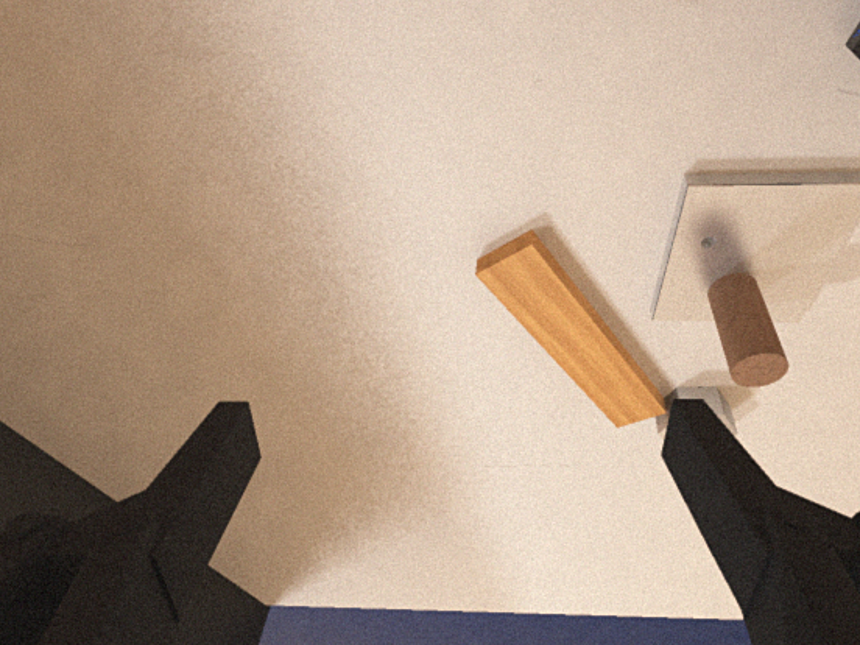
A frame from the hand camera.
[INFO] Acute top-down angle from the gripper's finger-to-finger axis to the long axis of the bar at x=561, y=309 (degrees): 52
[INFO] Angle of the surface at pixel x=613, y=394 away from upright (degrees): 90
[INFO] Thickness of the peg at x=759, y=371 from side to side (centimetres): 2
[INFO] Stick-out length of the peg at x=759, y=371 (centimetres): 5
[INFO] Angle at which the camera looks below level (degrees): 44
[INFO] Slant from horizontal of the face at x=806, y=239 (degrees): 0
